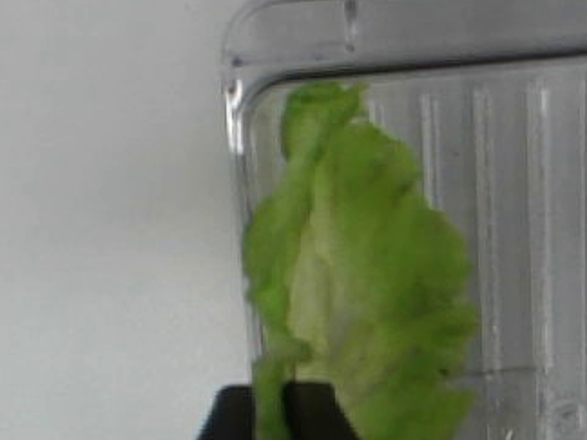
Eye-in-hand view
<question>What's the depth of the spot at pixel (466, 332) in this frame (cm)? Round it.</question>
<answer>20cm</answer>
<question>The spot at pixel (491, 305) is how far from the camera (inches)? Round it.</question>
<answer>8in</answer>
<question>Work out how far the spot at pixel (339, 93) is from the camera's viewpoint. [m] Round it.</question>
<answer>0.19m</answer>
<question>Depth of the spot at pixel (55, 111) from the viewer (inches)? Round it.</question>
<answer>7in</answer>
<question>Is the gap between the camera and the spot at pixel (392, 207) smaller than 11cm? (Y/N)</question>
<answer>N</answer>
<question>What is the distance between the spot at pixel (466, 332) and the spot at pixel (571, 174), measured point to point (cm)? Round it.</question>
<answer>4cm</answer>
